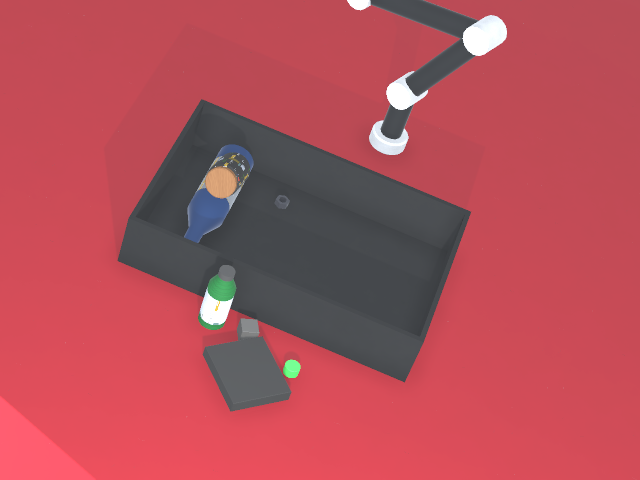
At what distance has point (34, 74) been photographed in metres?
3.452

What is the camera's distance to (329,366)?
3.101 meters

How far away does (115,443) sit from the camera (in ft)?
9.336

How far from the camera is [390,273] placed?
3315 mm

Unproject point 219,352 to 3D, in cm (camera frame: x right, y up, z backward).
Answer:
(-18.6, -20.8, -302.0)

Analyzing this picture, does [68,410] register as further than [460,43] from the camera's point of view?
No

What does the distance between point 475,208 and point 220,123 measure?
1.938ft

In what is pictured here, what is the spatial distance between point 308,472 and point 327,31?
128.5cm

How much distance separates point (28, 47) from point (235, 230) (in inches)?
25.34

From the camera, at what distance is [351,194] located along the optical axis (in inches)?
133.23

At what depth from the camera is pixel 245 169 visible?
10.533ft

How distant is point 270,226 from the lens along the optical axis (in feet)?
10.885

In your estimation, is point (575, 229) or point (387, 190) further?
point (575, 229)

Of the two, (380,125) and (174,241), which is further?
(380,125)

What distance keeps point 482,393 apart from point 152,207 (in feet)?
2.444

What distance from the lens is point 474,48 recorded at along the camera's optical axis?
3.284 meters

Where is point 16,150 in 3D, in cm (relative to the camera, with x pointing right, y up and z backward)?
(-61.0, 18.0, -328.1)
